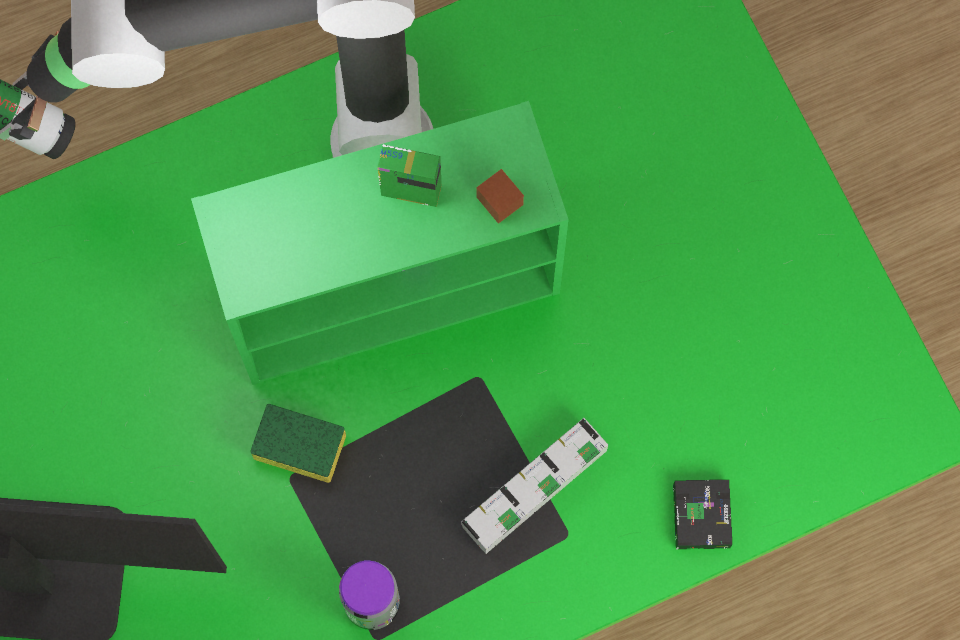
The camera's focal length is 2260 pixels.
In this image, the depth of the jar at column 369, row 595 is roughly 8.7 feet.
The z-distance from the camera to the box at column 534, row 485 is 9.1 feet.
The z-distance from the camera to the block at column 499, row 196 is 8.4 feet.
The distance from the camera to the spot at column 522, row 423 is 9.3 feet.
In camera coordinates, the spot at column 482, row 204 has a depth of 8.5 feet.
